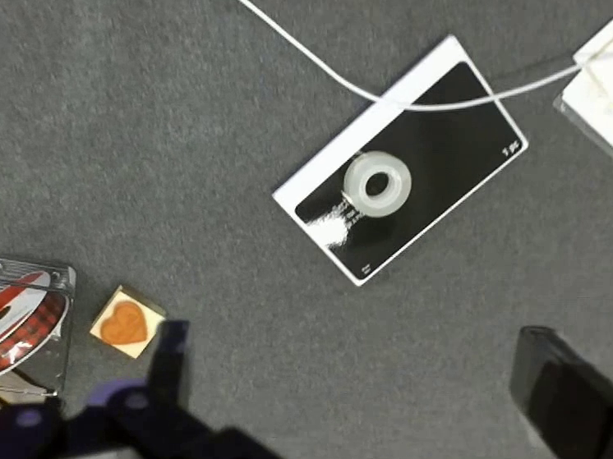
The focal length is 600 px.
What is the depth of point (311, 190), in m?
0.53
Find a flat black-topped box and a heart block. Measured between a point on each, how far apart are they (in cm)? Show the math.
Flat black-topped box: pixel (429, 149), depth ≈ 51.7 cm
Heart block: pixel (126, 323), depth ≈ 54.6 cm
Gap across the image ≈ 30.5 cm
Depth gap = 54.6 - 51.7 = 2.9 cm
Distance = √(gap across the image² + depth gap²) = √(30.5² + 2.9²) = 30.6 cm
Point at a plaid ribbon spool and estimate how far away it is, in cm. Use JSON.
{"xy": [19, 332], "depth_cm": 45.9}
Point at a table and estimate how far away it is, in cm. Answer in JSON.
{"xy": [183, 163], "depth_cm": 51.7}
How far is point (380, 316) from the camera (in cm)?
59.0
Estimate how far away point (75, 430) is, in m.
0.11
